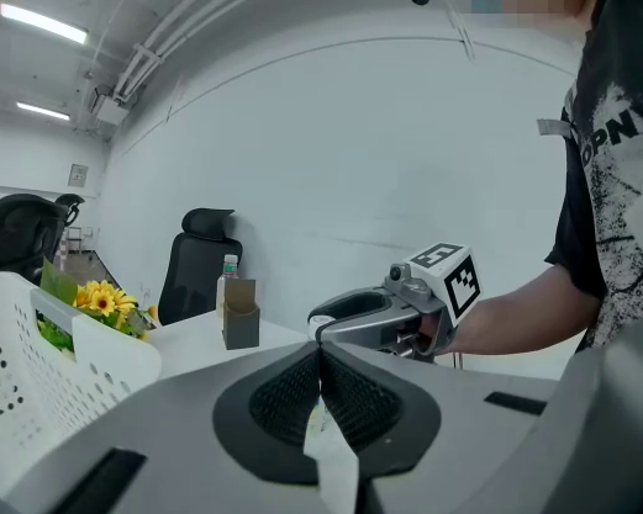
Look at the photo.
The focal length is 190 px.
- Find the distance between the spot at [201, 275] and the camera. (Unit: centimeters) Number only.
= 84.0
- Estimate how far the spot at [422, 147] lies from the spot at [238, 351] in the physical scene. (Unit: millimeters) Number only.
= 907
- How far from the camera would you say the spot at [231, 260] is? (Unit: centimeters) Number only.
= 55.4
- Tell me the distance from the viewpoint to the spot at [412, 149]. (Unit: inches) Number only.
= 24.5
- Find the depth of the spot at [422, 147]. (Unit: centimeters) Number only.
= 60.8
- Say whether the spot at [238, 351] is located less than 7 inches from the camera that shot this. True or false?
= False
